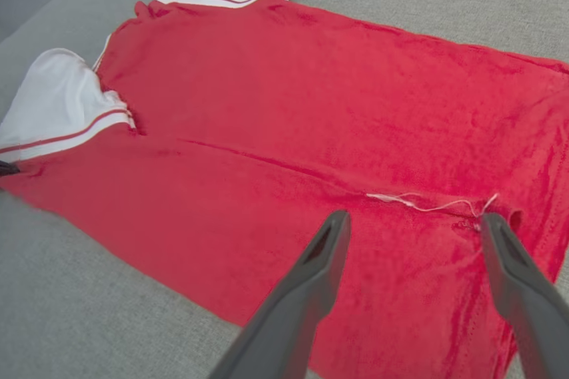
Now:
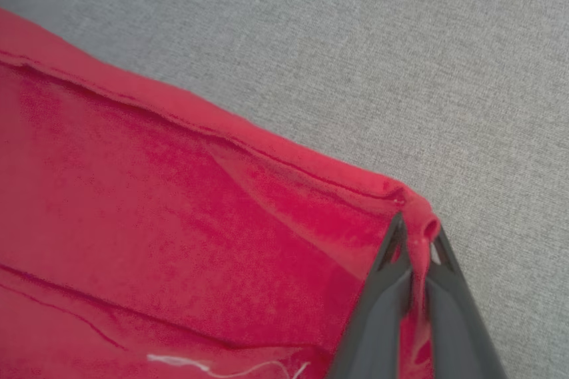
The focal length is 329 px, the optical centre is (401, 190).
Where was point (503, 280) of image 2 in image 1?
out of view
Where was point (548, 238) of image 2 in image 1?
out of view
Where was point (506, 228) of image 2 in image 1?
out of view
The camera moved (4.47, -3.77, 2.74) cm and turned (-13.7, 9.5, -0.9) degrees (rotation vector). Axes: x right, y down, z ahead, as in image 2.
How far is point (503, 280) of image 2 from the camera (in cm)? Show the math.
In image 1: out of view, so can't triangulate
Estimated depth ≈ 14.1 cm
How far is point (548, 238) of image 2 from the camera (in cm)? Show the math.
In image 1: out of view, so can't triangulate
Estimated depth ≈ 14.6 cm
